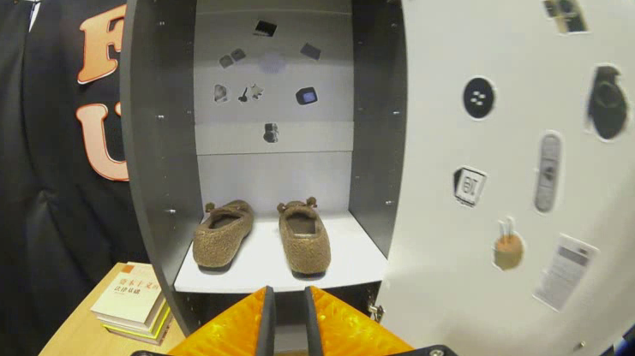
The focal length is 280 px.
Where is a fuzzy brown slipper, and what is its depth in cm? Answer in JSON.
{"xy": [310, 253], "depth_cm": 38.2}
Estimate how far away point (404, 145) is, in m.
0.340
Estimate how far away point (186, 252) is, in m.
0.449
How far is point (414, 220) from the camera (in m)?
0.307
